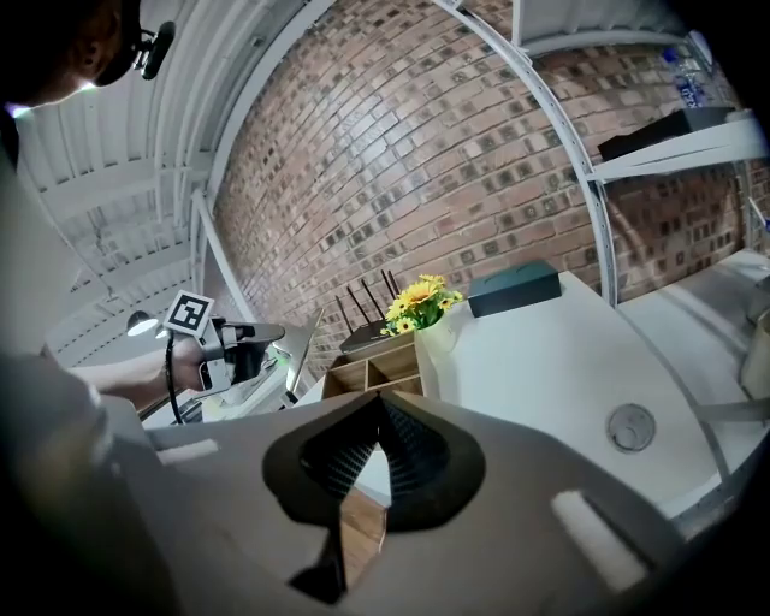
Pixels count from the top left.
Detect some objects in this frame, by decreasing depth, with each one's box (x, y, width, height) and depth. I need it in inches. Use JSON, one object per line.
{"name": "yellow flower bouquet", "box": [380, 274, 83, 62], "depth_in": 16.2}
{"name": "white flower pot", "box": [416, 318, 41, 44], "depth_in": 15.9}
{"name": "dark green box", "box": [468, 260, 94, 58], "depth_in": 14.3}
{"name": "wooden compartment box", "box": [321, 334, 111, 65], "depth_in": 12.3}

